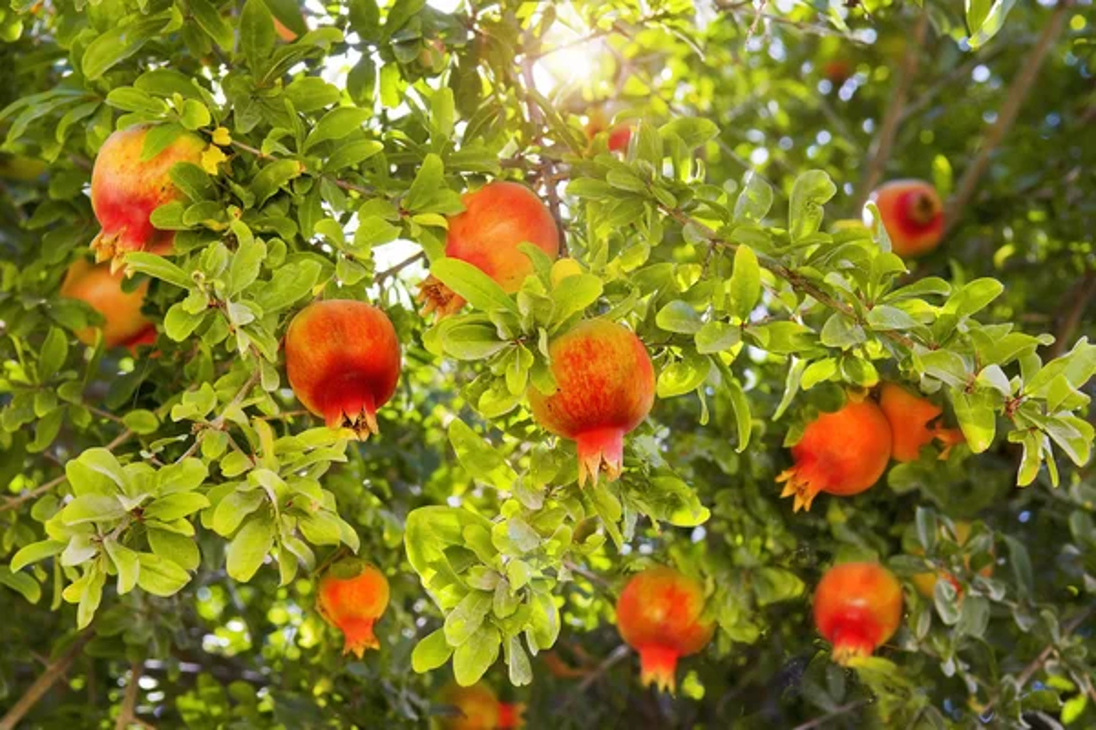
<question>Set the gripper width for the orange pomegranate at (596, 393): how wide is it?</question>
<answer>Approximately 0.08 m.</answer>
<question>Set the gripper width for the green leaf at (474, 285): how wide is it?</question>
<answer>Approximately 0.02 m.</answer>
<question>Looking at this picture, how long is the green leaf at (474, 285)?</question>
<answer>It measures roughly 0.06 m.</answer>
